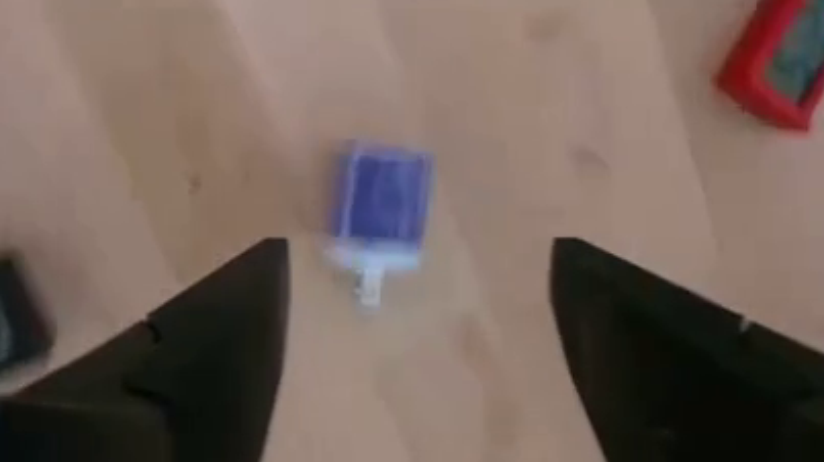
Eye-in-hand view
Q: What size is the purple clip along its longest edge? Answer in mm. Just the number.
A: 54
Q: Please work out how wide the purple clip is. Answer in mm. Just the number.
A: 33
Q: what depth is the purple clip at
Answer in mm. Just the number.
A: 221
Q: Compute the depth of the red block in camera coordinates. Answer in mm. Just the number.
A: 249
